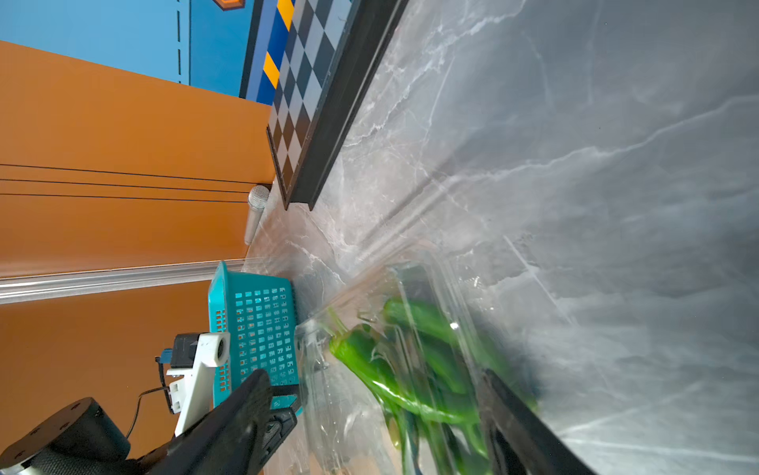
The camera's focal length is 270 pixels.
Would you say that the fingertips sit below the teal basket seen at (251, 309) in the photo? yes
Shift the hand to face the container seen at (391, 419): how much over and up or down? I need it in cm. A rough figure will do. right: 2 cm / down: 13 cm
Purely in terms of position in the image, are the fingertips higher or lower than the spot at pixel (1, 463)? higher
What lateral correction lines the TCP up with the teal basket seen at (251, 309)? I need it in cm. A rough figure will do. left: 18 cm
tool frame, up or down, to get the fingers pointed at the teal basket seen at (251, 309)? down
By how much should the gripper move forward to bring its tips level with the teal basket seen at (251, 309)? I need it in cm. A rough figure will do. 24 cm
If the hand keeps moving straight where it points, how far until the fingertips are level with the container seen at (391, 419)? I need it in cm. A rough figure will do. 7 cm
